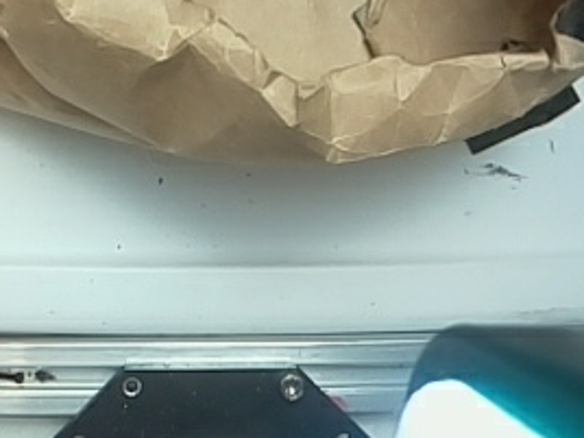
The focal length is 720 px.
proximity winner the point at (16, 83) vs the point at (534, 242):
point at (16, 83)
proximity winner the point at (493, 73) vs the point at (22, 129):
point at (493, 73)
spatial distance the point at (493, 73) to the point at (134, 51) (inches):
4
